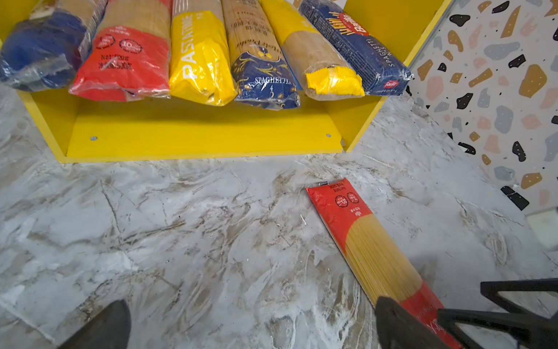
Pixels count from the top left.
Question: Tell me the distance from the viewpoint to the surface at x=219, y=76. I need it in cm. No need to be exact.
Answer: 26

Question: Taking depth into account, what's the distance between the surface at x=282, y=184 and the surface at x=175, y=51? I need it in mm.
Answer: 244

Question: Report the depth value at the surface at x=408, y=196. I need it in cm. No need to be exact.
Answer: 49

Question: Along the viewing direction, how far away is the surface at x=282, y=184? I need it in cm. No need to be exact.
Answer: 42

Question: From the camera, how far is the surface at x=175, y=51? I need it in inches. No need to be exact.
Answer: 11

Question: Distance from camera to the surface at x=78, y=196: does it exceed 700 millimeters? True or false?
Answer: False

